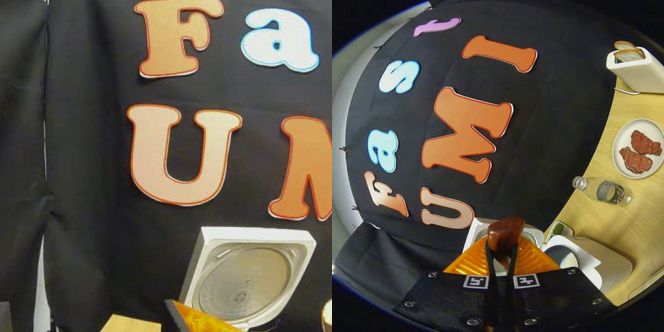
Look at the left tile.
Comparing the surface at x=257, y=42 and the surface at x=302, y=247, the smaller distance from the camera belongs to the surface at x=302, y=247.
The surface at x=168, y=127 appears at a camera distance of 91 cm.
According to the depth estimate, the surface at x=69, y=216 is 100 cm from the camera.
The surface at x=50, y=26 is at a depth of 96 cm.
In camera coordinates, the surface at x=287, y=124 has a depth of 82 cm.
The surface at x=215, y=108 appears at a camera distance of 87 cm.
